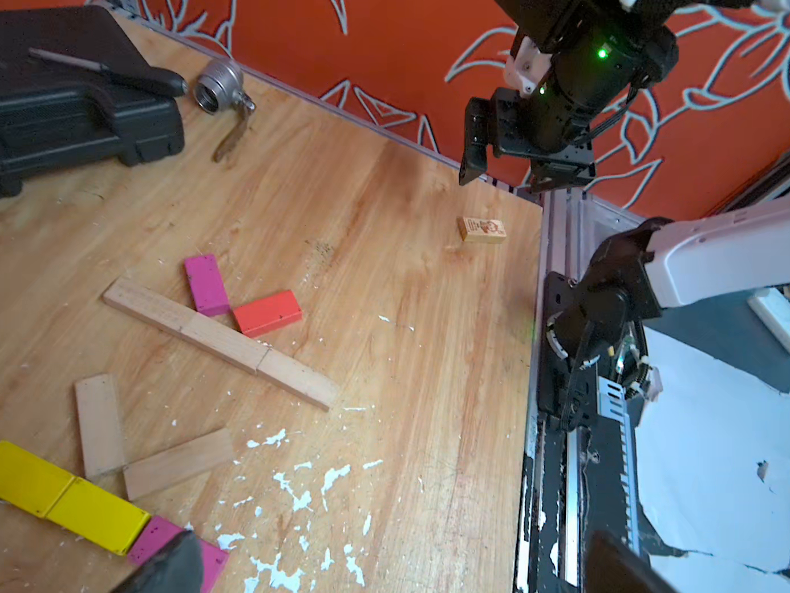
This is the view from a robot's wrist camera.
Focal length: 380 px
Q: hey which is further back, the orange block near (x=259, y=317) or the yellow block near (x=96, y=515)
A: It's the orange block.
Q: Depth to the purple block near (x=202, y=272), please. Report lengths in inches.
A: I'd estimate 15.0 inches.
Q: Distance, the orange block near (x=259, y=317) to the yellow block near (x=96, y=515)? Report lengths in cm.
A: Approximately 18.8 centimetres.
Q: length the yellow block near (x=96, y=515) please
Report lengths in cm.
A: 6.0 centimetres end to end.
